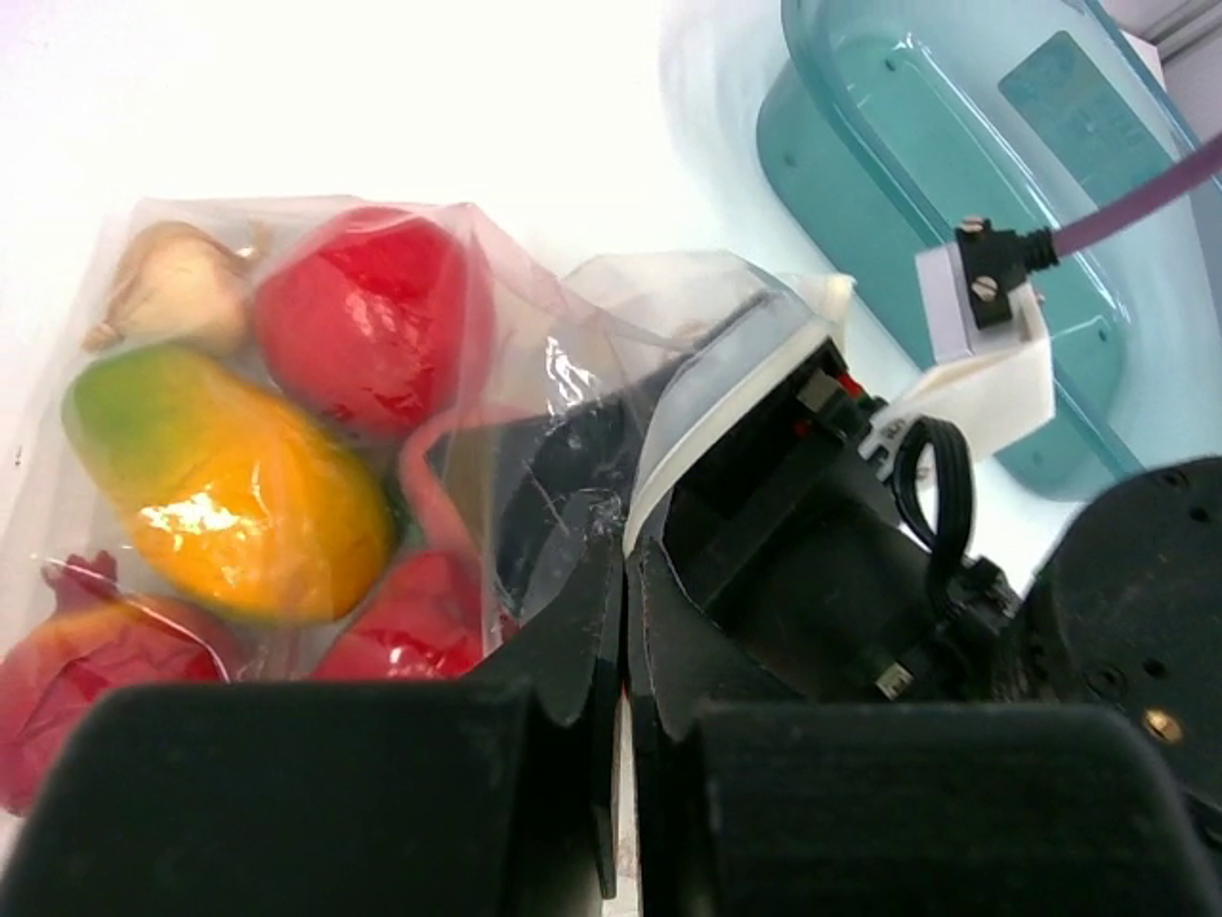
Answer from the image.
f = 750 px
11 centimeters wide hole, the yellow-green fruit at column 230, row 478 pass or not
Return a boolean.
Answer: true
Could you tell me how long the yellow-green fruit at column 230, row 478 is in the real world? Answer in centimetres. Leave out the unit.
Answer: 10.5
Can you estimate how far the red fruit at column 363, row 316 is from the beige bulb at column 182, row 287? Answer in centimetres. Leave out the unit.
Answer: 6.7
From where this photo was taken, how far away is the red fruit at column 363, row 316? Answer in centimetres. Leave out the unit.
Answer: 23.6
Give me the range from the camera to the yellow-green fruit at column 230, row 478. Answer in centimetres. Leave out the unit.
Answer: 21.5
